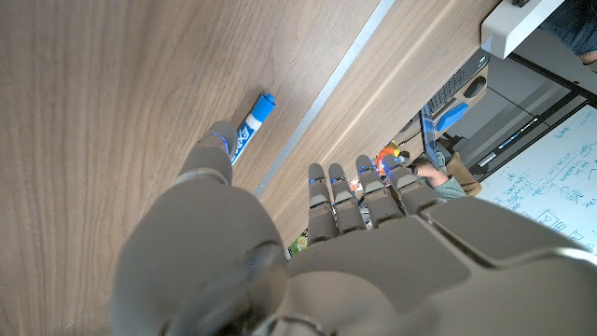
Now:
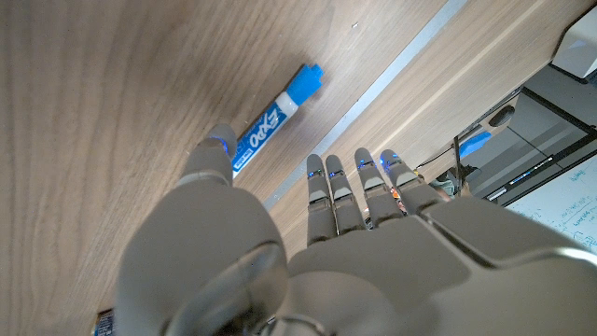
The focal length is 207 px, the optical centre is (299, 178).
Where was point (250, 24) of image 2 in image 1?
[219, 79]
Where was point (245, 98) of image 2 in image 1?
[225, 121]
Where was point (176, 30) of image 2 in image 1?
[174, 92]
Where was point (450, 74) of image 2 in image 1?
[384, 74]
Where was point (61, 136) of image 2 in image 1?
[112, 164]
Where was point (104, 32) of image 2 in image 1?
[134, 103]
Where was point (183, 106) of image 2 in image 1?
[184, 134]
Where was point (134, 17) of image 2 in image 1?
[150, 91]
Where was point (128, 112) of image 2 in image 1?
[150, 143]
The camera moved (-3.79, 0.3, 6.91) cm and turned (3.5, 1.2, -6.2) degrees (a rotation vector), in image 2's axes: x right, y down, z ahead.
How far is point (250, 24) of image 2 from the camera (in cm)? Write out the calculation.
Same point in image 1: (219, 79)
Lens distortion: small, but non-square pixels can throw off triangulation
Estimated depth: about 11.5 cm
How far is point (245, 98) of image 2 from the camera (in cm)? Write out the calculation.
Same point in image 1: (225, 121)
Lens distortion: small, but non-square pixels can throw off triangulation
Estimated depth: about 14.7 cm
